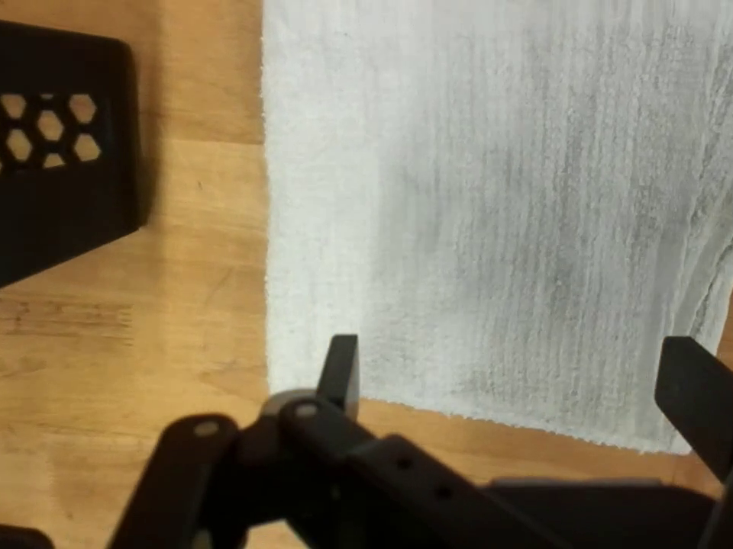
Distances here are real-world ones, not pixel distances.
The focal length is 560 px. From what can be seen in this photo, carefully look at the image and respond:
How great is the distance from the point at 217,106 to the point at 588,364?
0.640ft

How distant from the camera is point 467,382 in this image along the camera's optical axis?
25.4cm

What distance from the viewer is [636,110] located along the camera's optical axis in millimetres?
213

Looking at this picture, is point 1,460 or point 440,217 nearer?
point 440,217

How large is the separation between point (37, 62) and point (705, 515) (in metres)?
0.218

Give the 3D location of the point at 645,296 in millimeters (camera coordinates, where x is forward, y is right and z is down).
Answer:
(231, 119, 10)

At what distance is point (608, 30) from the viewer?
0.668 ft

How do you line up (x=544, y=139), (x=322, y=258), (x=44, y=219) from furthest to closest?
(x=322, y=258) > (x=544, y=139) > (x=44, y=219)

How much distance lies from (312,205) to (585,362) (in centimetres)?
13.9

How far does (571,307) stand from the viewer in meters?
0.239

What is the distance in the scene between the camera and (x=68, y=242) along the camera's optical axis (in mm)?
212

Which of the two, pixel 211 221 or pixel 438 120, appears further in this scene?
pixel 211 221

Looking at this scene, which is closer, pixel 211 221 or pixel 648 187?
pixel 648 187

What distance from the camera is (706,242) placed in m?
0.220

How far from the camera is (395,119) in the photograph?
0.221 metres

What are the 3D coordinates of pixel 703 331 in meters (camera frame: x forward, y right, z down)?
(0.225, 0.141, 0.024)

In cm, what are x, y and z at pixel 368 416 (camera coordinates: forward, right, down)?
(27.2, 0.1, 6.9)

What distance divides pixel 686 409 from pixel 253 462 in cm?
10.9

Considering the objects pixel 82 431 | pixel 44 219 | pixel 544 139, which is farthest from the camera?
pixel 82 431

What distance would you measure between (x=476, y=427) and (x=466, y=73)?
0.526 feet

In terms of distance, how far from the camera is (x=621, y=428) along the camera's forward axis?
0.818 feet

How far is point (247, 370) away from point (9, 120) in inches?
5.77

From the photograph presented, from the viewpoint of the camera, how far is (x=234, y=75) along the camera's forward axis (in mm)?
232
